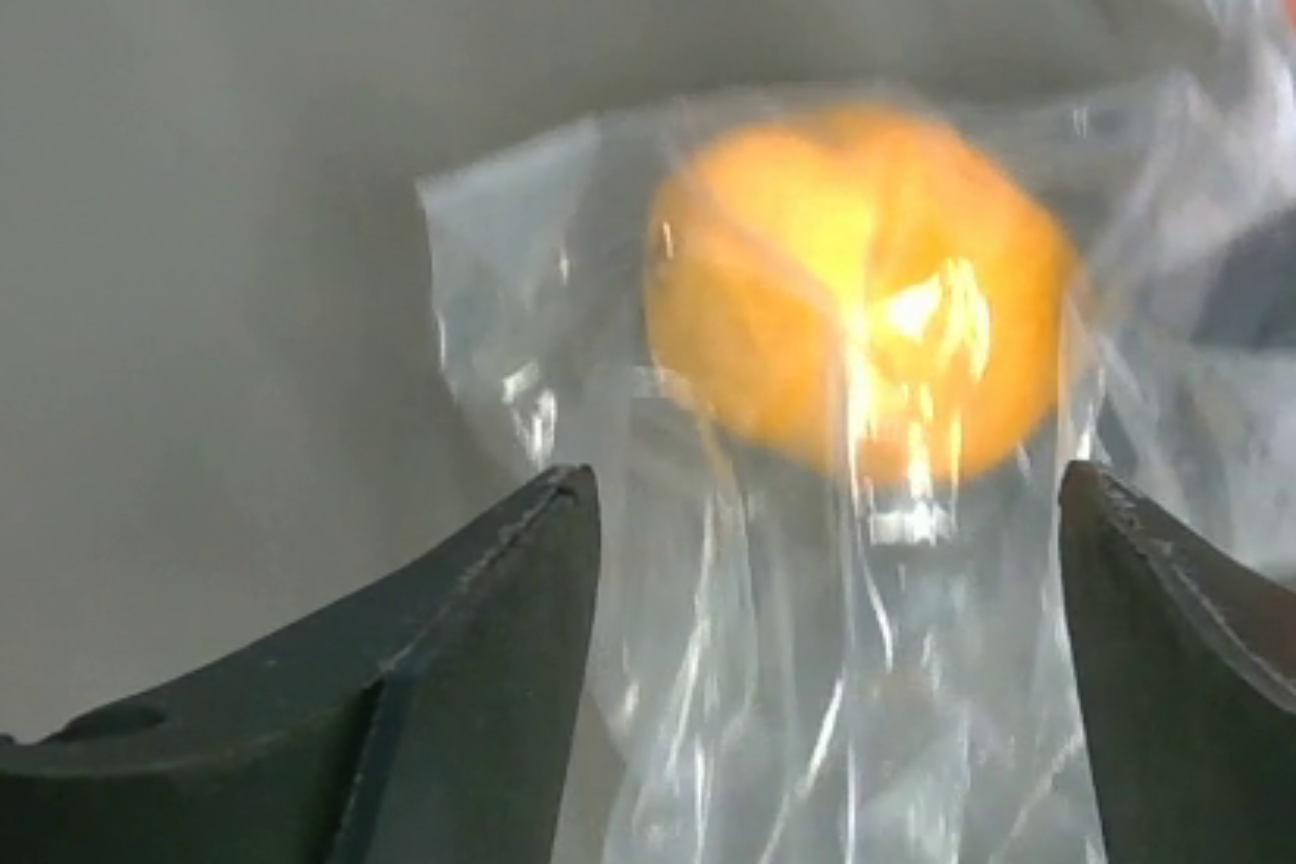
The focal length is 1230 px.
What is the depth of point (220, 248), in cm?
20.2
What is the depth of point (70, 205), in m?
0.192
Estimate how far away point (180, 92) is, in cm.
20.1
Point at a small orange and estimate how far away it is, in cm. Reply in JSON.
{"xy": [859, 286], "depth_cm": 20.3}
